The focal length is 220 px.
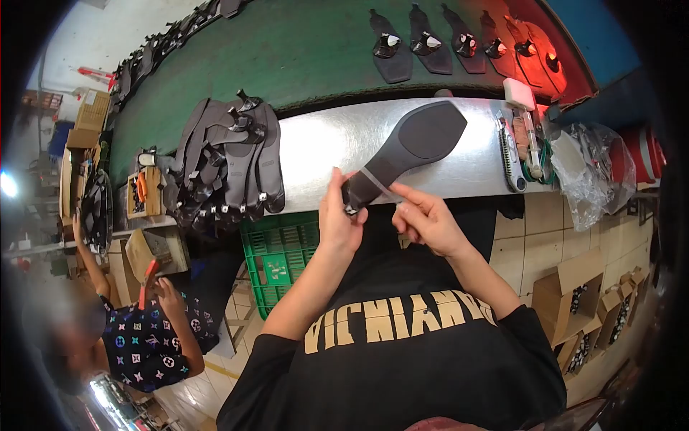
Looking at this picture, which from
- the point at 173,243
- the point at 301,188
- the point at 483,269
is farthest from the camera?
the point at 173,243

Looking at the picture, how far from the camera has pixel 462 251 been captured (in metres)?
0.273

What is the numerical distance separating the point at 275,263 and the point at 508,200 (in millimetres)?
819

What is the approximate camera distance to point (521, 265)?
3.396 ft

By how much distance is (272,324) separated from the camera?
33.5 cm

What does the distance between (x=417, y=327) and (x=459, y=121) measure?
12.08 inches

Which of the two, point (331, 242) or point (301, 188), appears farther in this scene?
point (301, 188)

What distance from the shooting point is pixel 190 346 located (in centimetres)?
48.1

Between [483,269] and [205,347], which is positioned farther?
[205,347]

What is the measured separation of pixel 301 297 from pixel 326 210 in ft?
0.459

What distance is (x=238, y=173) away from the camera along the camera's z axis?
16.33 inches

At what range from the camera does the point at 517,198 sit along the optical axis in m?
0.593

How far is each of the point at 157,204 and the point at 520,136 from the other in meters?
0.958

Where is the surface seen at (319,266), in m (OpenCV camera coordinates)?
(-0.030, 0.074, 0.315)

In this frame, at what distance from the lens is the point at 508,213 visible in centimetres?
61.6

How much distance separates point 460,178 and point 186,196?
24.00 inches

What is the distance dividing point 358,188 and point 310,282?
0.519 feet

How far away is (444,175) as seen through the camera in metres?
0.359

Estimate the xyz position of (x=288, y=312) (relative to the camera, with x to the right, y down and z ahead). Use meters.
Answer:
(-0.084, 0.156, 0.326)

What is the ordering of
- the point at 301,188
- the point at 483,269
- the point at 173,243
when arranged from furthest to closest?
the point at 173,243, the point at 301,188, the point at 483,269

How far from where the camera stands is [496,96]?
337 millimetres

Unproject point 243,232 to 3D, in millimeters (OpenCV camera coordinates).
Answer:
(-334, 57, 711)
